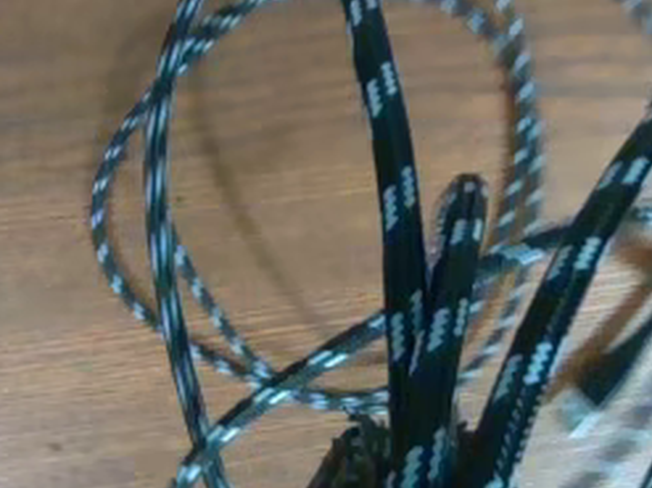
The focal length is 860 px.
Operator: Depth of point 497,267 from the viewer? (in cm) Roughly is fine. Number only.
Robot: 30
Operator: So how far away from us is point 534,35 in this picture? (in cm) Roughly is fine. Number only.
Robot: 29
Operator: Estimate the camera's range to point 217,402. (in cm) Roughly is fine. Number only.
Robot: 31
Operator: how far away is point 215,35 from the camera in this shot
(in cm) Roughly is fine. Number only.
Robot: 28
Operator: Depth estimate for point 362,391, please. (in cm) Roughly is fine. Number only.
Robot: 31
